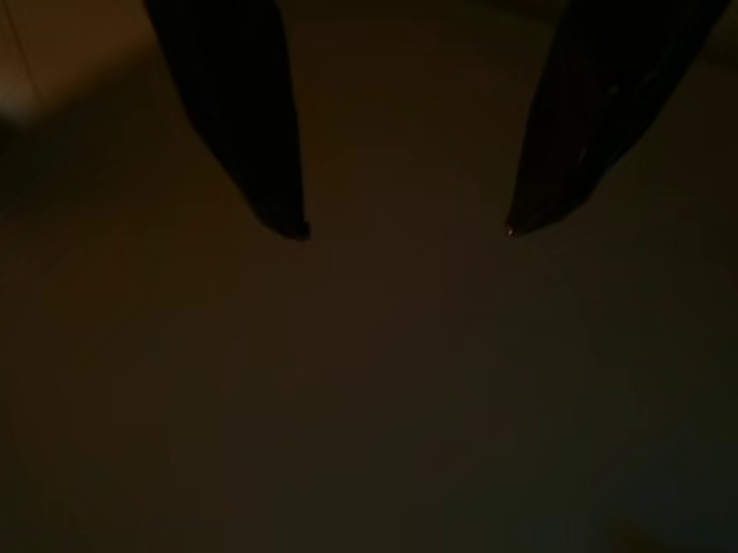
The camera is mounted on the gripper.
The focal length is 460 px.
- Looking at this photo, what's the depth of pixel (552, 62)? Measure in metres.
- Looks like 0.088 m.
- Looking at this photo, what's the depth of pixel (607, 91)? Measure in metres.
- Looks like 0.069 m.
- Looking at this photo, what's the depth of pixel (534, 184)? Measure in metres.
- Looks like 0.094 m.
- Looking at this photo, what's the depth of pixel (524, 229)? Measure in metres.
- Looks like 0.100 m.
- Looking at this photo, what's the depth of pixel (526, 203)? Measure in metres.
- Looks like 0.097 m.
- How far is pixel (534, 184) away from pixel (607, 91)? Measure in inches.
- About 1.1 in.
